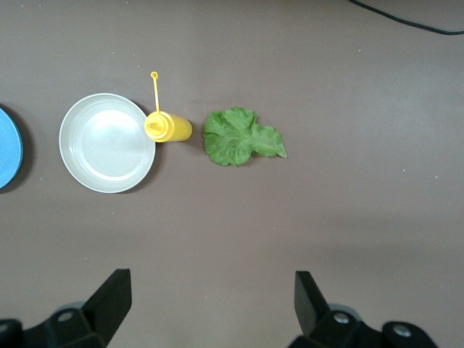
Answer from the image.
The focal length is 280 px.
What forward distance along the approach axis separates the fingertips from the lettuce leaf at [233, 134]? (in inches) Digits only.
15.9
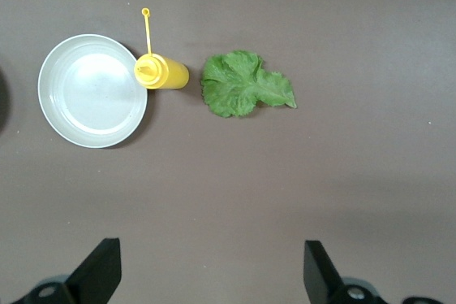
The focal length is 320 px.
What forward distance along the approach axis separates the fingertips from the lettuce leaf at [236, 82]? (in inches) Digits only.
15.6
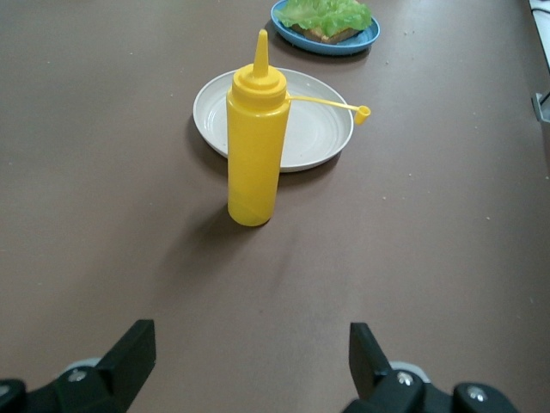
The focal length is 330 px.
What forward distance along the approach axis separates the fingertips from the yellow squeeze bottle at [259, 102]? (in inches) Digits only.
2.9
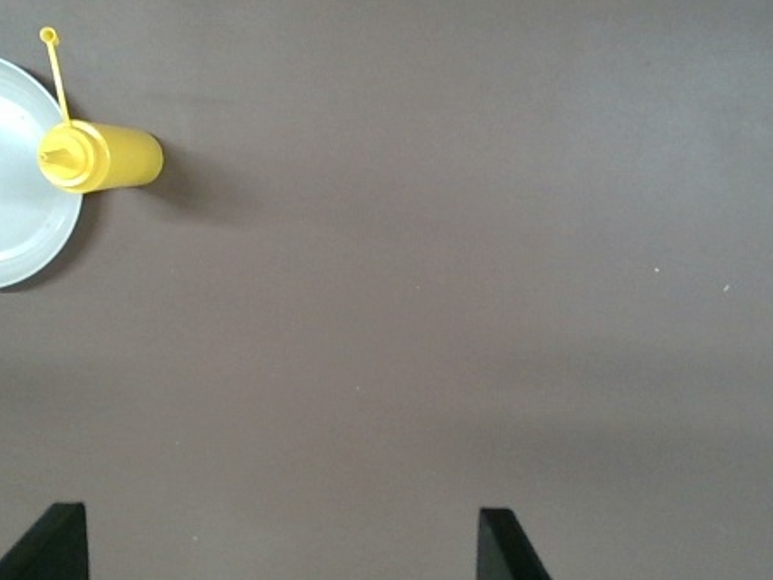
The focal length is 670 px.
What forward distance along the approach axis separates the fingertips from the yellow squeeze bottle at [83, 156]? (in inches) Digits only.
10.7
